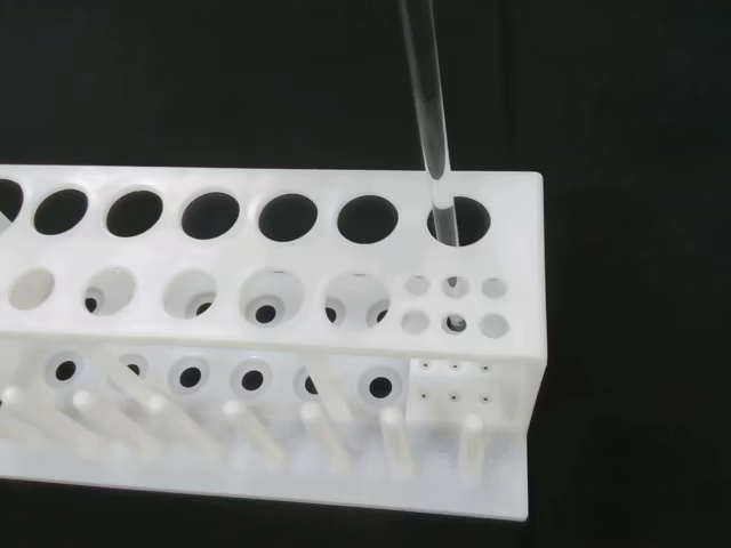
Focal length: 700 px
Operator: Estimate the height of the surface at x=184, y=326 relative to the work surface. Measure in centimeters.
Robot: 8.7 cm
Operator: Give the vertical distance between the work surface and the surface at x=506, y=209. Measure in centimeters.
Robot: 8.7 cm
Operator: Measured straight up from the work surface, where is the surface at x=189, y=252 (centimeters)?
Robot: 8.7 cm
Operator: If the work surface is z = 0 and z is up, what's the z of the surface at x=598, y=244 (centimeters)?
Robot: 0.0 cm
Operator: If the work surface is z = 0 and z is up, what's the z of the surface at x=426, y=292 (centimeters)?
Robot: 8.6 cm
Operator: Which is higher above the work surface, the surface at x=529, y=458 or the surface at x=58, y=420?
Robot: The surface at x=58, y=420
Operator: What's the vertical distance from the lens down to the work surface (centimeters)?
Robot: 28.7 cm
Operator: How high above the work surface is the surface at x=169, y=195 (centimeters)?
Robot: 8.7 cm
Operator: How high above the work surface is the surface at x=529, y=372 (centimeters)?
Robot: 7.5 cm
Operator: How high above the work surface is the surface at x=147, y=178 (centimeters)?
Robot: 8.7 cm
